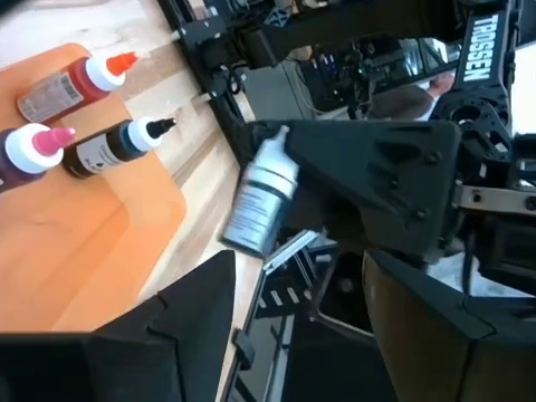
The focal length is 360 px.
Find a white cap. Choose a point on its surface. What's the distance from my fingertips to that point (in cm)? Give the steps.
Where the fingertips would meet: at (302, 268), depth ≈ 11.0 cm
White cap: at (27, 160), depth ≈ 21.0 cm
Ahead = object depth - fingertip depth = 21.0 - 11.0 = 10.0 cm
Right of the fingertips ≈ -15.2 cm
Down from the fingertips ≈ -4.5 cm
Distance = sqrt(ahead^2 + right^2 + down^2) = sqrt(10.0^2 + (-15.2)^2 + (-4.5)^2) = 18.7 cm
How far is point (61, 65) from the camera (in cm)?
29.6
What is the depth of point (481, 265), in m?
0.16
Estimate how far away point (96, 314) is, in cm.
33.3
